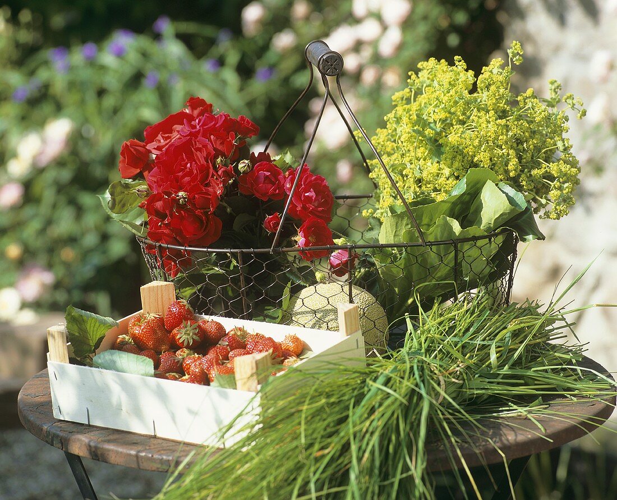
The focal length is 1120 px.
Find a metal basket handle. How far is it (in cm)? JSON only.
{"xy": [334, 69], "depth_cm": 132.0}
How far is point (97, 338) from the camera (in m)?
1.28
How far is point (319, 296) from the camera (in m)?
1.37
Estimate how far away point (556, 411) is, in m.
1.22
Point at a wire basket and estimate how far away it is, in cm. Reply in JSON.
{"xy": [363, 275], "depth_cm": 145.0}
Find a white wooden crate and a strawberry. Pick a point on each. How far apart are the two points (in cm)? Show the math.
White wooden crate: at (176, 395), depth ≈ 117.6 cm
Strawberry: at (151, 334), depth ≈ 129.3 cm
Offset across the image ≈ 7.0 cm
Depth offset = 129.3 - 117.6 = 11.7 cm
Total distance = √(offset across the image² + depth offset²) = √(7.0² + 11.7²) = 13.6 cm
